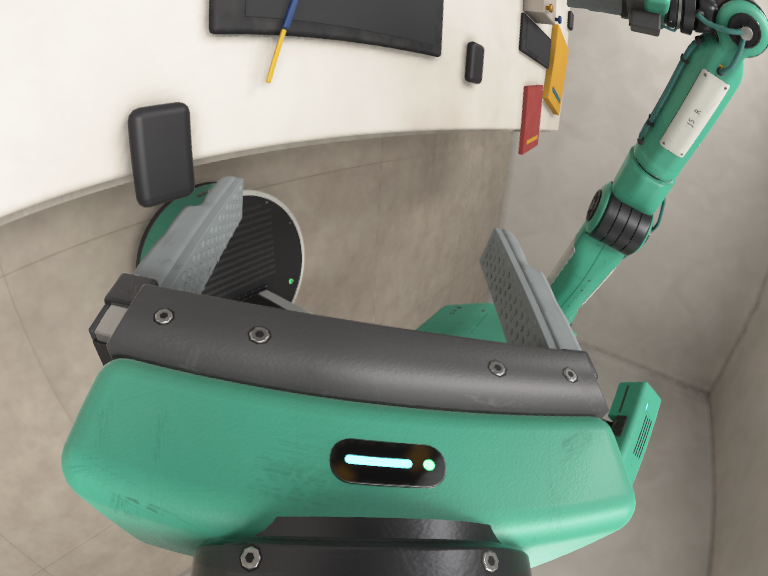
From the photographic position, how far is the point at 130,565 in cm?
126.3

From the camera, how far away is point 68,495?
37.99 inches

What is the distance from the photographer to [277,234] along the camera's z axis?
1.22 m

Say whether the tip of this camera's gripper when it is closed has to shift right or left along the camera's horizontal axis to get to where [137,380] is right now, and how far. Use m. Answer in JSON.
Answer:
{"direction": "left", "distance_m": 0.036}

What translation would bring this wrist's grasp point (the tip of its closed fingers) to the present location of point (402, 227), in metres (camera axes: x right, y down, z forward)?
(0.125, -0.356, 2.231)

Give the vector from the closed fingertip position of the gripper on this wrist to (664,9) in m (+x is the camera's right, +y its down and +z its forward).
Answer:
(0.295, -0.256, 0.074)

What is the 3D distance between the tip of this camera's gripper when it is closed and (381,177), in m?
1.96

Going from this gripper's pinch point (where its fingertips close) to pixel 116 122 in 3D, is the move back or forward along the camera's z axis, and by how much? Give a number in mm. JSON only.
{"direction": "forward", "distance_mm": 160}

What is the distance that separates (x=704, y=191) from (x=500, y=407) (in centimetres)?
401.6

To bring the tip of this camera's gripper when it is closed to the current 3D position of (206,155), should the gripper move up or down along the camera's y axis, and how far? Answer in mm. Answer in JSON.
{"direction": "up", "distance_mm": 145}

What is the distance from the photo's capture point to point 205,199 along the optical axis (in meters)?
0.13

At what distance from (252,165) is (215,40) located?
3.328 ft

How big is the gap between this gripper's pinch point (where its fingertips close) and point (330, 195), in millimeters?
1664

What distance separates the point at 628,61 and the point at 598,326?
2.81 meters

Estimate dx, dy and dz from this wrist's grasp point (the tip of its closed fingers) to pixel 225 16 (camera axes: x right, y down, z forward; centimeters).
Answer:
(-18.9, -30.6, 19.4)

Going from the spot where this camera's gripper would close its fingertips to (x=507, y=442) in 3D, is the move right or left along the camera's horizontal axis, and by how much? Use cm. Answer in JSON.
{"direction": "right", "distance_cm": 3.0}

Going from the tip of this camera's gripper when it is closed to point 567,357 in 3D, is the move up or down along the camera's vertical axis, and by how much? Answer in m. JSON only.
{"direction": "down", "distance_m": 0.047}

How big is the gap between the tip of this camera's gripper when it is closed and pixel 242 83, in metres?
0.41

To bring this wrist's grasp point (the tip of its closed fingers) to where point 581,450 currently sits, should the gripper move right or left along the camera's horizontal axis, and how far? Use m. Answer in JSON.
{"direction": "right", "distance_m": 0.047}

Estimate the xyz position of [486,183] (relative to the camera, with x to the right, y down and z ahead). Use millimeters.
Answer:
(961, -979, 3373)
